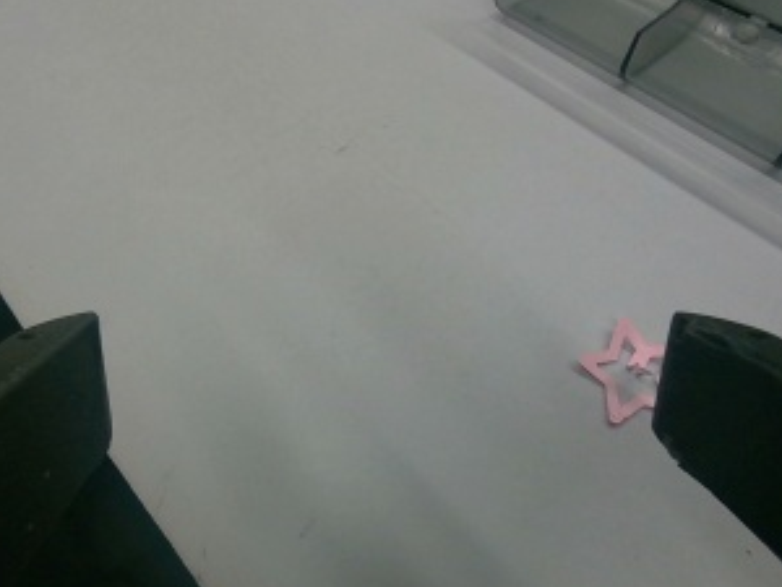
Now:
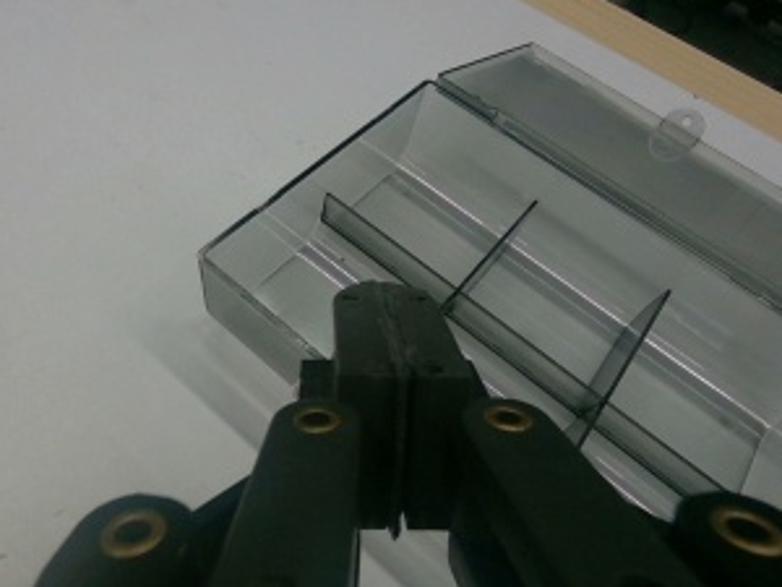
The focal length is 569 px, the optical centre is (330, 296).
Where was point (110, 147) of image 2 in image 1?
out of view
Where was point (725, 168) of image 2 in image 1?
out of view
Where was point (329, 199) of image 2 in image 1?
out of view
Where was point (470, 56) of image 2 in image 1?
out of view
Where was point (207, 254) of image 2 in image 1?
out of view
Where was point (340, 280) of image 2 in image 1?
out of view
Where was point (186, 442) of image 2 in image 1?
[479, 91]
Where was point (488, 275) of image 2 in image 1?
out of view
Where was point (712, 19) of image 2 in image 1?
out of view
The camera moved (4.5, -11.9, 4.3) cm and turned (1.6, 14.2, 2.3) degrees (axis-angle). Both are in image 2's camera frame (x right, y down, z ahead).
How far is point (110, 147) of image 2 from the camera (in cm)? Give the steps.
Same point in image 1: out of view, so can't triangulate
Depth by eye ≈ 24.2 cm
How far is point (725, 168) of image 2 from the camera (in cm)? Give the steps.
Same point in image 1: out of view, so can't triangulate
Depth by eye ≈ 28.9 cm
